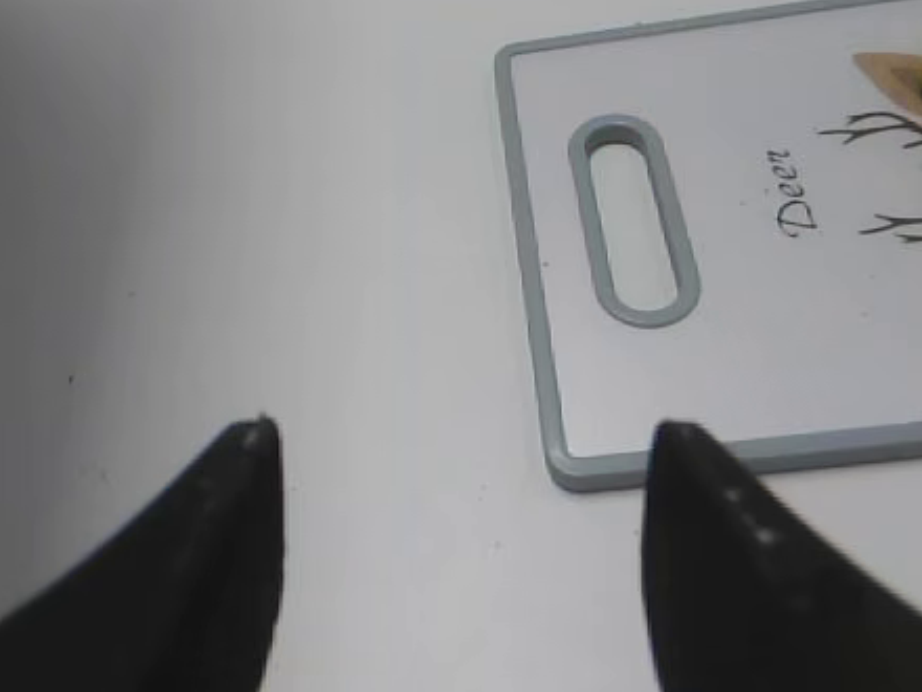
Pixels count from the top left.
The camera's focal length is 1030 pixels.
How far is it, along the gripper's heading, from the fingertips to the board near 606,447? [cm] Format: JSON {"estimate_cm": 20.4}
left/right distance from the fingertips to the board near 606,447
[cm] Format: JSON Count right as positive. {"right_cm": 5.4}
